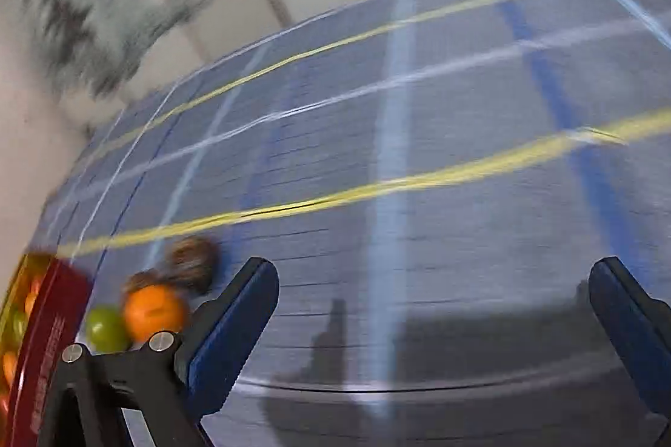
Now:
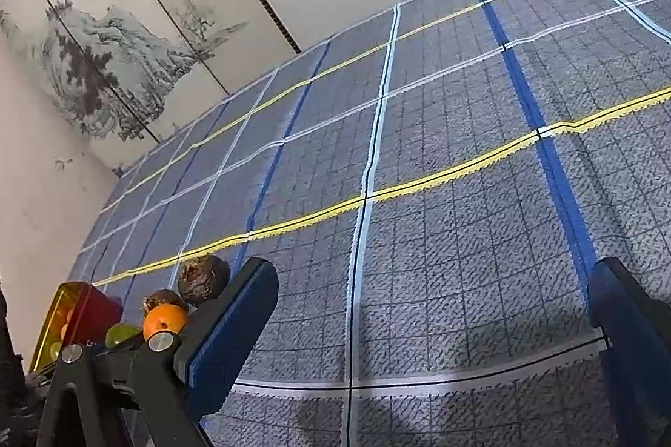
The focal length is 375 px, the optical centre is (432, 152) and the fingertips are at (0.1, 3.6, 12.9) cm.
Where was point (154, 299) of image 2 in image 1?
[137, 282]
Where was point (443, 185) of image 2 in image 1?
[468, 180]
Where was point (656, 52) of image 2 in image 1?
out of view
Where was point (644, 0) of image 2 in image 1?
[662, 17]
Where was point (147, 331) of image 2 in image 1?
[131, 316]
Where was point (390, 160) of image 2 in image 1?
[405, 149]
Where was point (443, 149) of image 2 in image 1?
[464, 143]
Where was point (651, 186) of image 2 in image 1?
out of view
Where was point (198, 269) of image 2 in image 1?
[186, 252]
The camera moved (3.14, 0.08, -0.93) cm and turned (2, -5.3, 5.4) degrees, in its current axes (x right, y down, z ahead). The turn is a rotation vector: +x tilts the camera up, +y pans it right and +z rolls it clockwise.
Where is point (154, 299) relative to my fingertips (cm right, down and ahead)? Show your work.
In image 1: (137, 282)
Lens distortion: too large to triangulate
Estimated depth: about 20.1 cm
Right of the camera: about -20.3 cm
Down from the camera: about 10.7 cm
Offset = (right, down, depth) - fingertips = (-20.3, 10.7, 20.1) - (0.1, 3.6, 12.9) = (-20.4, 7.1, 7.2) cm
Is that point where the fingertips would close? no
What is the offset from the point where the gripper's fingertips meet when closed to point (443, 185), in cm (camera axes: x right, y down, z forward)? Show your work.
In image 1: (468, 180)
Lens distortion: small
With the camera's turn undone = (468, 180) rotated by (-2, 5.3, -5.4) degrees = (507, 188)
Disparity in x = 507 - 443 = 64 px
Pixels from centre = 507 - 432 = 75 px
Depth = (focal length * move right - pixels from centre * move ahead) / disparity = (375 * 3.14 - 75 * (-0.93)) / 64 = (1177.5 - (-69.75)) / 64 = 1247.25 / 64 = 19.5 cm
Right of the camera = (x - centre x) * depth / focal length = (443 - 432) * 19.5 / 375 = 0.6 cm
Down from the camera = (y - centre y) * depth / focal length = (185 - 152) * 19.5 / 375 = 1.7 cm
Offset = (right, down, depth) - fingertips = (0.6, 1.7, 19.5) - (0.1, 3.6, 12.9) = (0.5, -1.9, 6.6) cm
Is that point where the fingertips would close? no
